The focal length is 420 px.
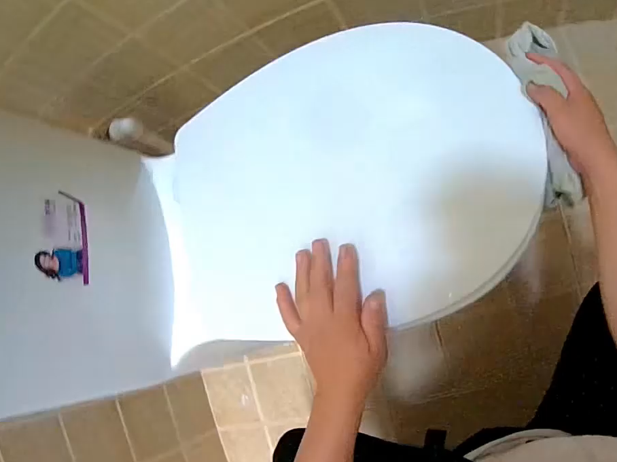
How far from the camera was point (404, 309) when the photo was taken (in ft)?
1.333

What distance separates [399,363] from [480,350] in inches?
6.64

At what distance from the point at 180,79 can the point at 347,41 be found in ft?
1.445

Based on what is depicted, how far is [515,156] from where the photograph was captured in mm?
373

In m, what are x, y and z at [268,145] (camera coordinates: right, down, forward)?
(-0.048, -0.098, 0.476)

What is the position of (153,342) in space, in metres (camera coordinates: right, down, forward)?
(-0.230, 0.153, 0.557)

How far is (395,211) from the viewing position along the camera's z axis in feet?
1.348

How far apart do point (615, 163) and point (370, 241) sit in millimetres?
257

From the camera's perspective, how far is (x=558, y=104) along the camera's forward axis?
34.1cm

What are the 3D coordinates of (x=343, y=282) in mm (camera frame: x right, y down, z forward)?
(33, 50, 399)

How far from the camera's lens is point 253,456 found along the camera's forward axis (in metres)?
0.909

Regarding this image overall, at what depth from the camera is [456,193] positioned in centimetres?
39.2

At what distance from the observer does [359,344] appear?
375 mm

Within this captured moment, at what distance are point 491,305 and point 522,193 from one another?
435 millimetres

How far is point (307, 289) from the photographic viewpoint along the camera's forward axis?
0.412 metres

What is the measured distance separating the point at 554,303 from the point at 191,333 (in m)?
0.650

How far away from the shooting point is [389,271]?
16.23 inches
